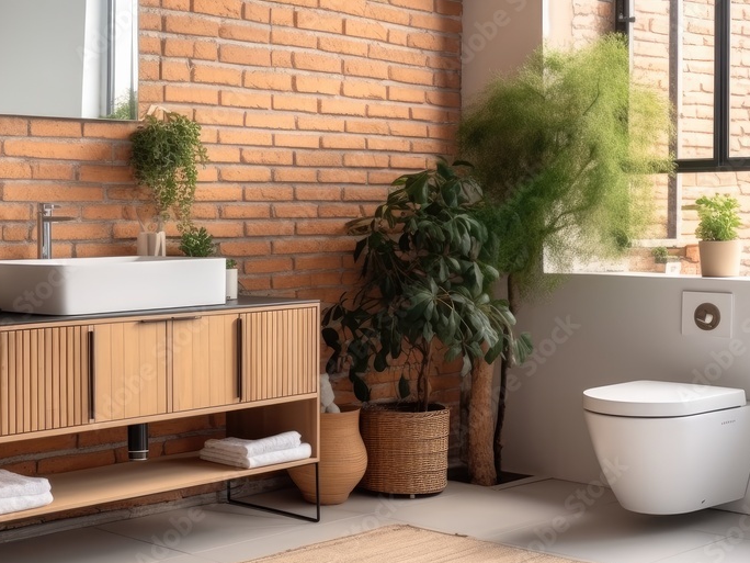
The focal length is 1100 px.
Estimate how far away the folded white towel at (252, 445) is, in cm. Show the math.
Edge pixels: (204, 448), (301, 438)
True size ≈ 34.0 cm
Size in the image = √((301 − 204)² + (448 − 438)²) = 98 px
Distance = focal length × true size / size in the image = 1100 × 34.0 / 98 = 381.6 cm
